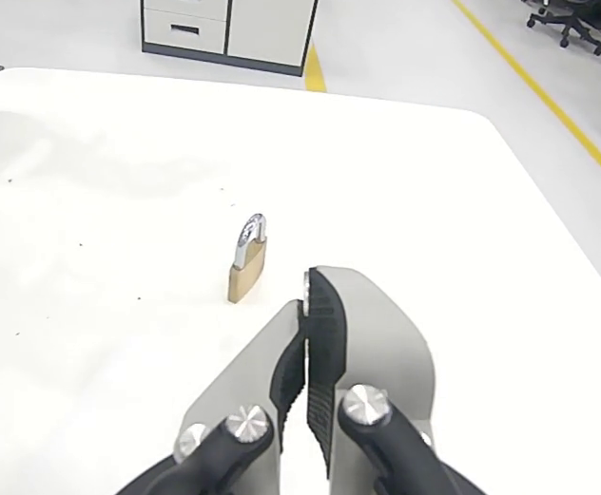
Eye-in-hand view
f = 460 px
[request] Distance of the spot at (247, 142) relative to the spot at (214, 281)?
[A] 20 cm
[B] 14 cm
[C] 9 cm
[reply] A
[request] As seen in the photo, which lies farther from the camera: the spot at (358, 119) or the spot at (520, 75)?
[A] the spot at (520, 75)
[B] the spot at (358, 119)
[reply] A
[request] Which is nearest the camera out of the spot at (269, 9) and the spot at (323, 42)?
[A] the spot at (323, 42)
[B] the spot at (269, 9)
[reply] B
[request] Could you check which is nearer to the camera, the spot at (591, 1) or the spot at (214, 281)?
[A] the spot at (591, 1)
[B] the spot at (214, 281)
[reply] B
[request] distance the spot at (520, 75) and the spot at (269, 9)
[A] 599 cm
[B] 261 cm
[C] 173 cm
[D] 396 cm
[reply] C
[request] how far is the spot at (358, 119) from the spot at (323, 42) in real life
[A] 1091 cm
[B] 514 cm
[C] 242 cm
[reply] C
